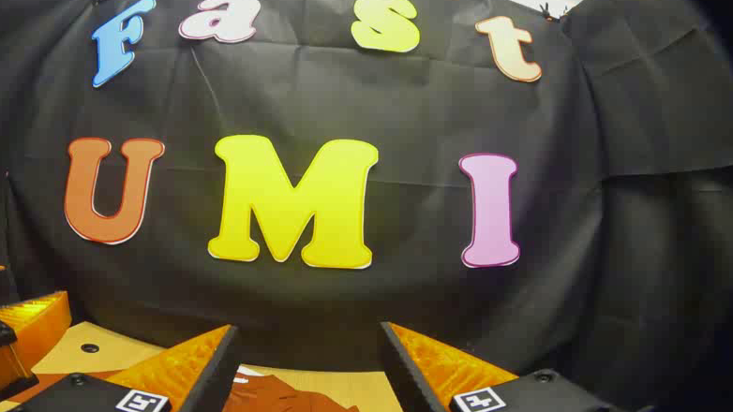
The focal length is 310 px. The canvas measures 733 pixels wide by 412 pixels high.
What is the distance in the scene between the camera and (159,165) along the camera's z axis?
1.820 ft

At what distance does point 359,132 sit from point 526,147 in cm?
45.9

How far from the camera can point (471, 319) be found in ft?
2.26

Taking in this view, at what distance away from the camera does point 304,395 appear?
1.668 feet

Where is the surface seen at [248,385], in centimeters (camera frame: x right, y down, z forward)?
(-23.5, 45.8, 52.0)

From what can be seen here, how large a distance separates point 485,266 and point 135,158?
877 mm

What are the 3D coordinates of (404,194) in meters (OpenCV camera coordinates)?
(0.084, -0.028, 0.652)

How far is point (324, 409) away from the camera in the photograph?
18.51 inches

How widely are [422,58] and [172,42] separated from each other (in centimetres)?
66.5

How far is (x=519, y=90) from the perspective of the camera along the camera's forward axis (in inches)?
29.18

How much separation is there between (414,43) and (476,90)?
0.22 metres

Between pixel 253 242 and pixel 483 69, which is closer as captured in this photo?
pixel 253 242

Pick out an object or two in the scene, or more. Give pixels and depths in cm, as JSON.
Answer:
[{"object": "table", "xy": [365, 394], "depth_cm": 55.7}]

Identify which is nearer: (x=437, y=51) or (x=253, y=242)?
(x=253, y=242)

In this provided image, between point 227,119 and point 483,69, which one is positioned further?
point 483,69

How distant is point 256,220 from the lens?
1.954 feet

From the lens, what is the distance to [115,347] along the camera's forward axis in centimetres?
49.8

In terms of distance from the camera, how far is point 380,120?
2.165 feet
